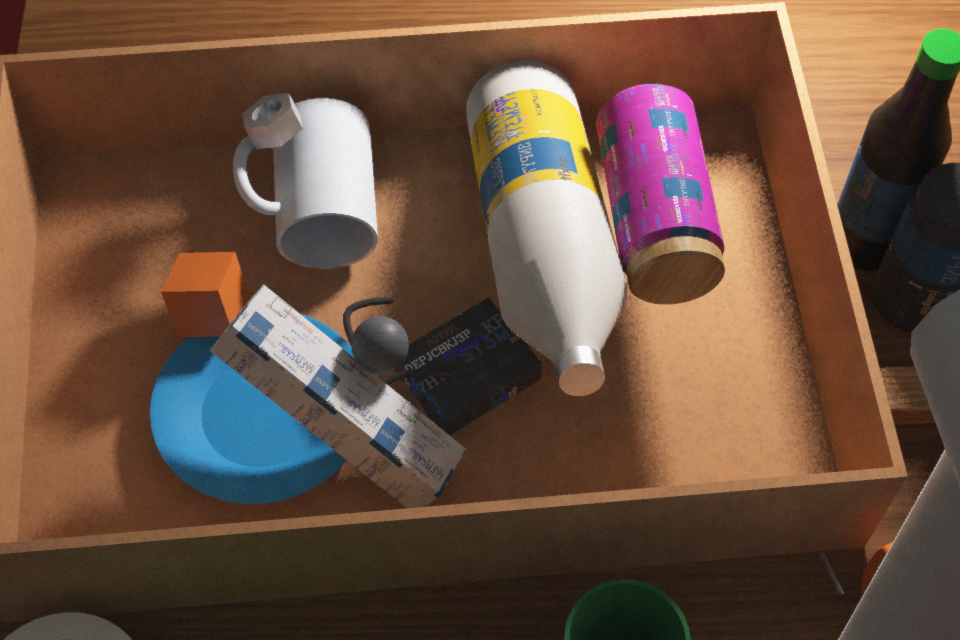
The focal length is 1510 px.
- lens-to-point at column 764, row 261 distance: 118.2 cm
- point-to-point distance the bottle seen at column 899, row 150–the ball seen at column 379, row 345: 38.8 cm
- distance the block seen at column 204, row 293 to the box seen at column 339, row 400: 14.2 cm
